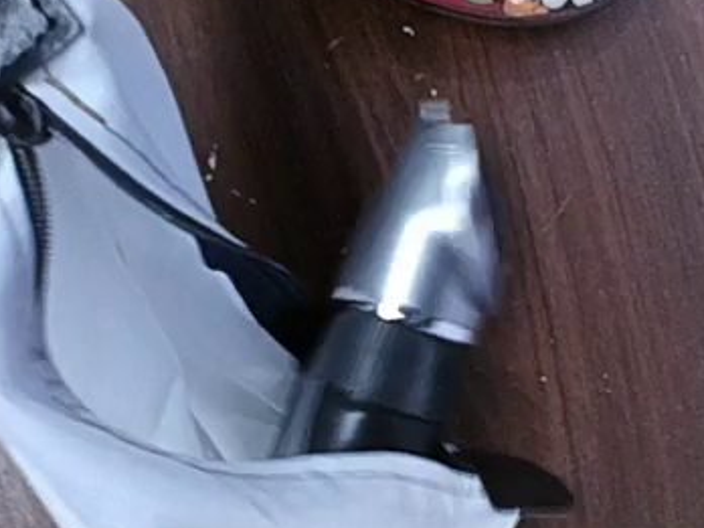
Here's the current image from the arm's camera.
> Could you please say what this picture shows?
A blurry silver-and-black object with a tapered end sticks out beside an open, pale zippered bag on a brown wood-grain surface, with the edge of a dish at the top.
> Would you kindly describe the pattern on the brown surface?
It has a wood-grain pattern of fine, dark streaks.
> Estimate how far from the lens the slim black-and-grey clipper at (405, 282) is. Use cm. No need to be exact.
About 17 centimeters.
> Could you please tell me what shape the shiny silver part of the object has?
Tapered, narrowing toward the tip
